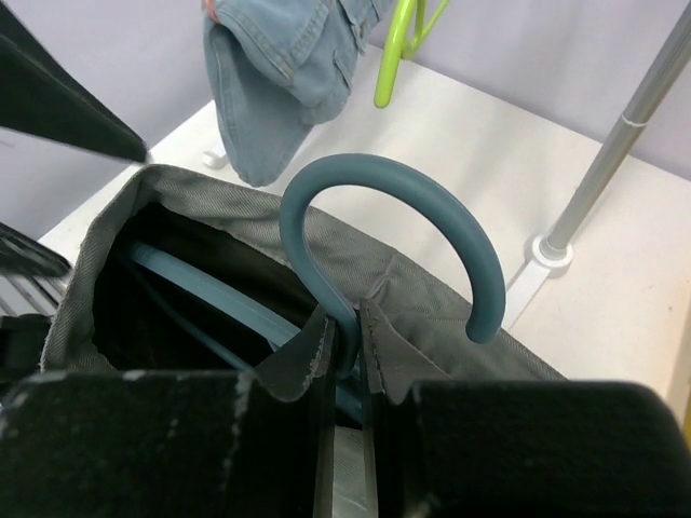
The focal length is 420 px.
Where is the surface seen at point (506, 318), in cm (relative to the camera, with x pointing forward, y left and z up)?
(54.4, -20.6, -9.3)

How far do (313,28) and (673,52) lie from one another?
30.4 centimetres

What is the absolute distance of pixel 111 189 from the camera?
70.7cm

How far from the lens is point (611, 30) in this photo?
0.579 meters

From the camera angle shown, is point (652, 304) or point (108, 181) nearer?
point (652, 304)

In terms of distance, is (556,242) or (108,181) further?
(108,181)

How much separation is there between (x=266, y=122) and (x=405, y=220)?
10.20 inches

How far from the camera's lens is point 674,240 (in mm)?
602

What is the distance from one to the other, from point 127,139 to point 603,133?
732 mm

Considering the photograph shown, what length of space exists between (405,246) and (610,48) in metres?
0.394

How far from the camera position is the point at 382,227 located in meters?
0.642

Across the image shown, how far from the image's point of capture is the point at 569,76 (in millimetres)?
661

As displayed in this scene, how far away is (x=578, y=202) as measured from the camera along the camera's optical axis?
0.478 meters

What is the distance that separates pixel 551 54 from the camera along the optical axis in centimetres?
65.4

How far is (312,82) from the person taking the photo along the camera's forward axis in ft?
1.484

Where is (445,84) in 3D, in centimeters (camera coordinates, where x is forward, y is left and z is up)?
(78.6, -18.0, 29.8)

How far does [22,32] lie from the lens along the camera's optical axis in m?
0.172

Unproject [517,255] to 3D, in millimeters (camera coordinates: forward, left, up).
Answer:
(606, -244, -12)

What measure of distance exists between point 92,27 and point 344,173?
0.704 metres

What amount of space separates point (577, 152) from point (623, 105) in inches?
3.48
